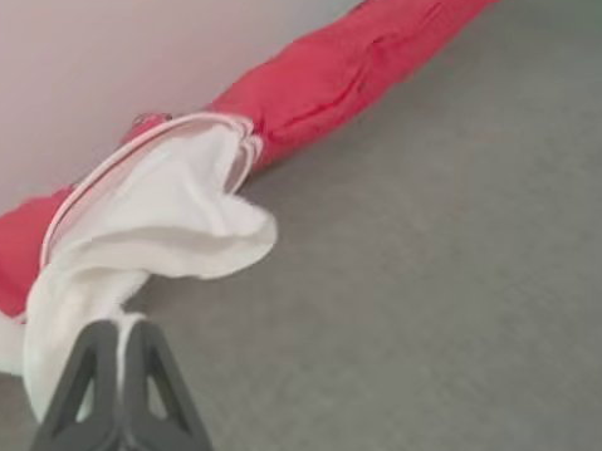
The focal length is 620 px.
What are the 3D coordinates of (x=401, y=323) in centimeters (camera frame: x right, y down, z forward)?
(3.4, 3.5, 23.6)

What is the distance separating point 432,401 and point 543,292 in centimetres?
6.2

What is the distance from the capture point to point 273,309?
0.769ft

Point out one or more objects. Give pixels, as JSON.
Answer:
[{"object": "white sleeve", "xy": [157, 229]}]

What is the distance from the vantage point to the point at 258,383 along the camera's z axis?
0.215 m

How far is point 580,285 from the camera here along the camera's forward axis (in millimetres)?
252

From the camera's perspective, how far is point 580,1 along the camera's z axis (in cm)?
38.0

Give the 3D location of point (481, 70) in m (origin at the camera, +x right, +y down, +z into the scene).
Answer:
(0.085, -0.076, 0.334)

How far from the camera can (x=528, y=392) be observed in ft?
0.733

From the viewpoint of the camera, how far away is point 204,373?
0.216 metres

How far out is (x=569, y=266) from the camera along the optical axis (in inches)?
10.11

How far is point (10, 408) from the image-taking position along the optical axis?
201 millimetres

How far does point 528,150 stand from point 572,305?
0.260ft
